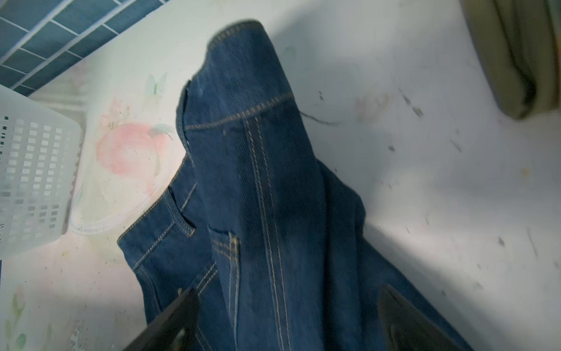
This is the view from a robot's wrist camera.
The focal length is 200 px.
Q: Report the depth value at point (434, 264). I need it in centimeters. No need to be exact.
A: The depth is 15 cm.
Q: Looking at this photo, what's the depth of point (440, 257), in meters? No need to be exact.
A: That's 0.15 m.
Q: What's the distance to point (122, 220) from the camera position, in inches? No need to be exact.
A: The camera is 11 in from point (122, 220).
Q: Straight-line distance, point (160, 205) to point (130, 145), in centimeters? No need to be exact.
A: ~12 cm
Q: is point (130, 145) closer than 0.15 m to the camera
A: no
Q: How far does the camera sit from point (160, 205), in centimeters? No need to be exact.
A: About 24 cm.
